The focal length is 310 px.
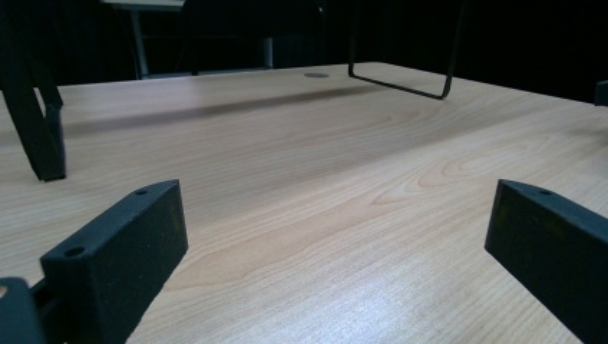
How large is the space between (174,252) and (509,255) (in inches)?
3.71

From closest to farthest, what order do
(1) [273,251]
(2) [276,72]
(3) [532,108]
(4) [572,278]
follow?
(4) [572,278] → (1) [273,251] → (3) [532,108] → (2) [276,72]

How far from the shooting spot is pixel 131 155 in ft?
1.105

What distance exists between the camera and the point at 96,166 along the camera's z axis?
311 mm

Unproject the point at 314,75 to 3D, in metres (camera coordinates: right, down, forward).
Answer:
(0.028, -0.256, 0.819)

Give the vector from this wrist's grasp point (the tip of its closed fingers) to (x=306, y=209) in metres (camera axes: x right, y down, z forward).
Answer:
(-0.008, 0.023, 0.143)

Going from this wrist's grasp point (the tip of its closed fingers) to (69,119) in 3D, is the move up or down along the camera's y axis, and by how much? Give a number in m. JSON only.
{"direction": "up", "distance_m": 0.082}

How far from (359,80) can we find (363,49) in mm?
877

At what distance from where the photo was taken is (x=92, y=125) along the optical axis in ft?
1.366

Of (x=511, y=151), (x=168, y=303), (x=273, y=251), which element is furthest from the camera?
(x=511, y=151)

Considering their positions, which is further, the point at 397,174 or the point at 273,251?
the point at 397,174

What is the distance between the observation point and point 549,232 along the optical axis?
7.4 cm

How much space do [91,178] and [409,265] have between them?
0.941 ft

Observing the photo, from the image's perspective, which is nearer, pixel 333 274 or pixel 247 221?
pixel 333 274

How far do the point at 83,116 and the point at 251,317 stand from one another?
435 mm

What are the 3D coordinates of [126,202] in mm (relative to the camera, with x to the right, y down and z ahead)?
(-44, 8, 77)

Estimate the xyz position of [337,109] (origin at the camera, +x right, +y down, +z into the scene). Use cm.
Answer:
(5.7, -10.7, 53.0)

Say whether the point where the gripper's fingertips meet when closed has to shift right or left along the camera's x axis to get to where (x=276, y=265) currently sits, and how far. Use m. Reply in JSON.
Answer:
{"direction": "left", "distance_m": 0.028}

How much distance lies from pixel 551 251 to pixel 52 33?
220.7cm

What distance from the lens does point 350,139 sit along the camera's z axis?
40.4cm

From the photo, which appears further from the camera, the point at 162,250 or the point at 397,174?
the point at 397,174

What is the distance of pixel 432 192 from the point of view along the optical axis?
0.291 m

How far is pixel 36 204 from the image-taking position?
24.8 cm

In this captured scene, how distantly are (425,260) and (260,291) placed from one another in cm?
11.1

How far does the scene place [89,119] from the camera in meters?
0.435

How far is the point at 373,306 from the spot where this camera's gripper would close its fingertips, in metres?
0.096

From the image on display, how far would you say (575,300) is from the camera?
68 millimetres
